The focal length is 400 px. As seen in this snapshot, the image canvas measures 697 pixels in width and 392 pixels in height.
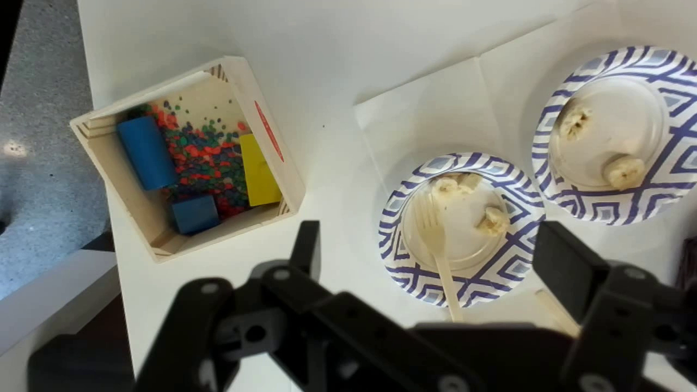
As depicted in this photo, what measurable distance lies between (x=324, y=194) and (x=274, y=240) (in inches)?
2.79

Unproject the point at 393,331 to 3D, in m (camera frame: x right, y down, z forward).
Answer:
(0.009, 0.029, 0.086)

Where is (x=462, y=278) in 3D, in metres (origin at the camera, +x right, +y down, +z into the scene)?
(0.110, 0.081, 0.396)

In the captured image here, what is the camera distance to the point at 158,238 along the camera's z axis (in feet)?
1.150

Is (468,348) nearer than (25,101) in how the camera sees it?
Yes

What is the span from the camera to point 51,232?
50.88 inches

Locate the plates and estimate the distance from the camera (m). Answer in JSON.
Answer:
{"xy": [615, 122], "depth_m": 0.358}

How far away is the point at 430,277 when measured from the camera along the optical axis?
0.392 meters

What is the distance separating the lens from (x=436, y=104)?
1.168ft

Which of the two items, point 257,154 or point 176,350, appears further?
point 257,154

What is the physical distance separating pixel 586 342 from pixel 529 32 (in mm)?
324

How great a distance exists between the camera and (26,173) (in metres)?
1.231

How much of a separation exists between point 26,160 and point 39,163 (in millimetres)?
38

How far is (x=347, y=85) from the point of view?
1.157ft

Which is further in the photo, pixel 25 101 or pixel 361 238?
pixel 25 101

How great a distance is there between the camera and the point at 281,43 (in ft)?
1.124

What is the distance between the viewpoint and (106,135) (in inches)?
13.12

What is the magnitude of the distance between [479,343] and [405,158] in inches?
11.42
